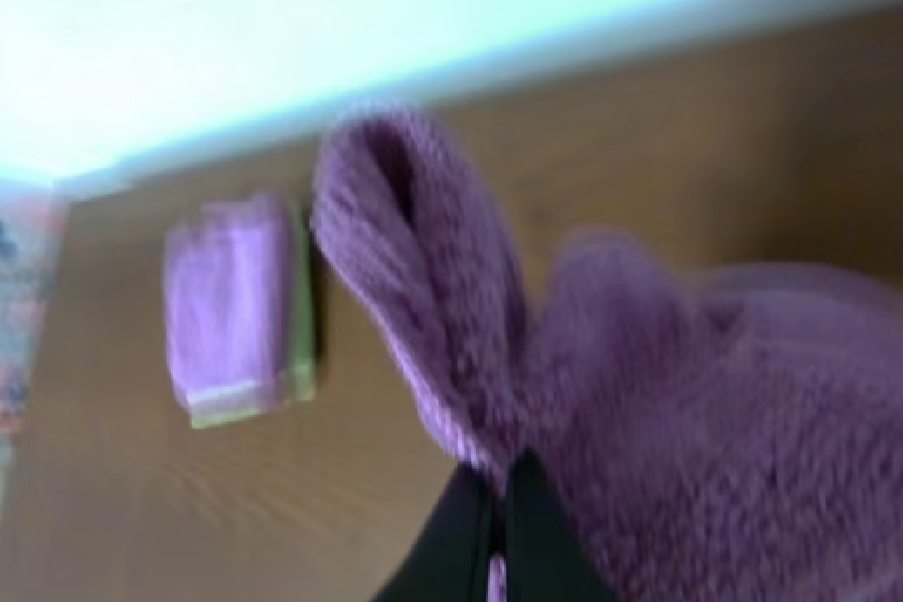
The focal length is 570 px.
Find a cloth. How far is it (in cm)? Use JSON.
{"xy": [237, 255], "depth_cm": 46.3}
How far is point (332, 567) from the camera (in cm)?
41.5
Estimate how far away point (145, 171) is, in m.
0.680
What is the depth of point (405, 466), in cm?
39.1
